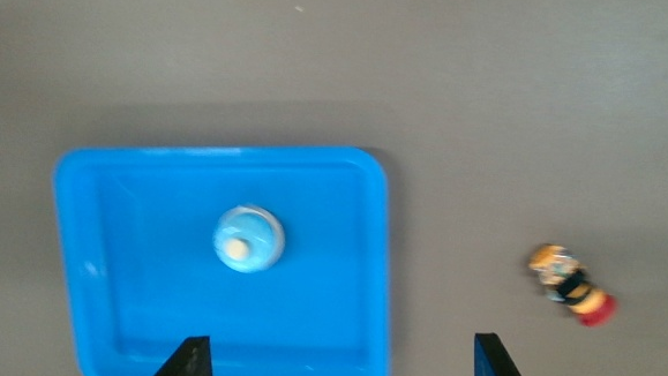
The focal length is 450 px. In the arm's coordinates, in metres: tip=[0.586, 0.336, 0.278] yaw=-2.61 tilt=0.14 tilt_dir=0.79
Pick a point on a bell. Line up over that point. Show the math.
Bell: pixel (248, 240)
Spot straight below the gripper: (395, 198)
Error right in the image ≈ -0.135 m
Error up in the image ≈ -0.033 m
Image right, in the arm's axes = (cos(yaw), sin(yaw)) = (cos(-2.61), sin(-2.61)) = (-0.862, -0.507)
Image up, in the arm's axes = (-sin(yaw), cos(yaw)) = (0.507, -0.862)
Move = error right × image right + error up × image up = -0.135 × (-0.862, -0.507) + (-0.033) × (0.507, -0.862) = (0.100, 0.097) m
New position = tip + move = (0.586, 0.336) + (0.100, 0.097) = (0.686, 0.433) m
Length of the move = √(0.100² + 0.097²) = 0.139 m
Lined up before the move (within 0.02 m)? 0.139 ≥ 0.02, so no
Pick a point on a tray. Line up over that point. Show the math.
Tray: pixel (346, 283)
Spot straight below the gripper: (395, 198)
Error right in the image ≈ -0.049 m
Error up in the image ≈ -0.087 m
Image right, in the arm's axes = (cos(yaw), sin(yaw)) = (cos(-2.61), sin(-2.61)) = (-0.862, -0.507)
Image up, in the arm's axes = (-sin(yaw), cos(yaw)) = (0.507, -0.862)
Move = error right × image right + error up × image up = -0.049 × (-0.862, -0.507) + (-0.087) × (0.507, -0.862) = (-0.002, 0.100) m
New position = tip + move = (0.586, 0.336) + (-0.002, 0.100) = (0.584, 0.436) m
Length of the move = √((-0.002)² + 0.100²) = 0.100 m
Lined up before the move (within 0.02 m)? 0.100 ≥ 0.02, so no
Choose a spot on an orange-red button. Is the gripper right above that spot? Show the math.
Orange-red button: pixel (571, 286)
Spot straight below the gripper: (395, 198)
Error right in the image ≈ 0.162 m
Error up in the image ≈ -0.073 m
Image right, in the arm's axes = (cos(yaw), sin(yaw)) = (cos(-2.61), sin(-2.61)) = (-0.862, -0.507)
Image up, in the arm's axes = (-sin(yaw), cos(yaw)) = (0.507, -0.862)
Move = error right × image right + error up × image up = 0.162 × (-0.862, -0.507) + (-0.073) × (0.507, -0.862) = (-0.177, -0.019) m
New position = tip + move = (0.586, 0.336) + (-0.177, -0.019) = (0.409, 0.317) m
Length of the move = √((-0.177)² + (-0.019)²) = 0.178 m
Lined up (within 0.02 m)? 0.178 ≥ 0.02, so no
